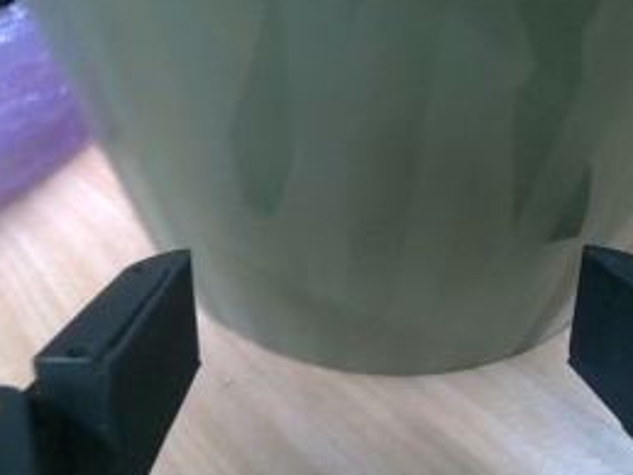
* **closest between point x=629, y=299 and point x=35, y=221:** Point x=629, y=299.
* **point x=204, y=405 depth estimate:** 13 cm.
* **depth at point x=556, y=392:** 13 cm.
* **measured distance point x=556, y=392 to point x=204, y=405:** 9 cm.
